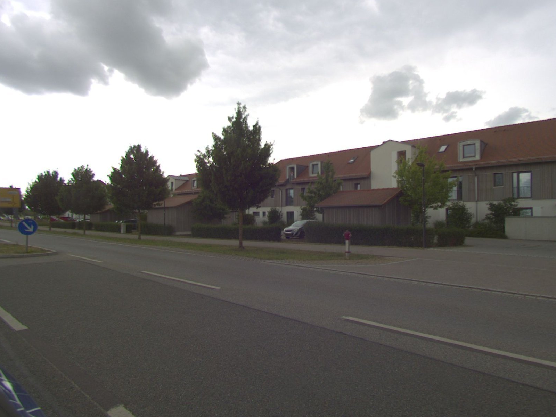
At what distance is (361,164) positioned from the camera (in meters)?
39.3

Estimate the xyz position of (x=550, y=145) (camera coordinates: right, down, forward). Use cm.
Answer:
(2172, -490, 2749)

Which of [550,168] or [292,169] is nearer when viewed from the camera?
[550,168]

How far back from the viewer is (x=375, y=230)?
758 inches

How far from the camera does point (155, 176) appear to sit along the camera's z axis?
1033 inches

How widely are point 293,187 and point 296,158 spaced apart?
8034 millimetres

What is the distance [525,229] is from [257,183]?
20.7m

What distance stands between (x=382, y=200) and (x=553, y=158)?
607 inches

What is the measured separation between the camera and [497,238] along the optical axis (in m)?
26.3

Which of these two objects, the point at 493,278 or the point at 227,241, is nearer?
the point at 493,278

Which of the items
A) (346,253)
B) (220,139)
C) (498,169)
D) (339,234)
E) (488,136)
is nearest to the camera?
(346,253)

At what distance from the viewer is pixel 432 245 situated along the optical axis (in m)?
17.5

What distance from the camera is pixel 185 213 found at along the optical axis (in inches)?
1432

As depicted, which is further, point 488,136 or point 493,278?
point 488,136

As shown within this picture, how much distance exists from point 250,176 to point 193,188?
44.6 m

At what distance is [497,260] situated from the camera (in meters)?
13.0

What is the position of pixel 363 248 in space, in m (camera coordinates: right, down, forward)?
(4.51, 2.03, 18.25)

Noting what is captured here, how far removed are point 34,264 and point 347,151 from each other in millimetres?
39032

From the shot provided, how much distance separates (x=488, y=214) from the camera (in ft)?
89.0

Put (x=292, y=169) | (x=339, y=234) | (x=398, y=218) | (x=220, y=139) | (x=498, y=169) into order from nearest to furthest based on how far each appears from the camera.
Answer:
(x=220, y=139), (x=339, y=234), (x=398, y=218), (x=498, y=169), (x=292, y=169)

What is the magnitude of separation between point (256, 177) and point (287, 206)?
28.1m

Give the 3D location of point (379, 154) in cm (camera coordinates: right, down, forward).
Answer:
(1064, -556, 3640)

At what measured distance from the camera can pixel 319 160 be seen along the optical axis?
46.5 meters
